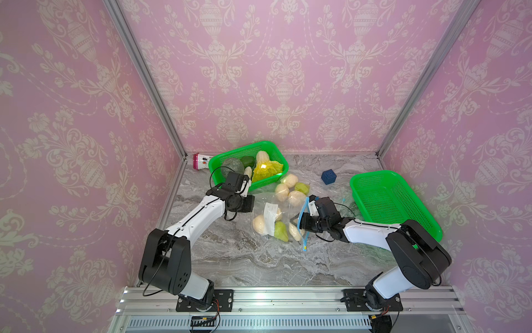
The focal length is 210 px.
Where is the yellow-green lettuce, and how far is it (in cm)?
(263, 170), 101.5 cm
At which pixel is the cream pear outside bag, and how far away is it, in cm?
(290, 180), 103.3 cm
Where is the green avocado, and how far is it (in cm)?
(247, 161), 111.6 cm
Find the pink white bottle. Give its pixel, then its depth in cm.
(200, 161), 109.4 cm
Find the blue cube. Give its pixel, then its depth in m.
(329, 176), 1.057 m
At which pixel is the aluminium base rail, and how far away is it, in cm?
(447, 314), 72.6 cm
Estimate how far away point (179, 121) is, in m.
1.092
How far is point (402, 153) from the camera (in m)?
1.069
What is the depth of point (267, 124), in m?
1.101
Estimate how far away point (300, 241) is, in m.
0.870
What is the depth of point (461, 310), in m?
0.740
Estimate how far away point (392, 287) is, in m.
0.577
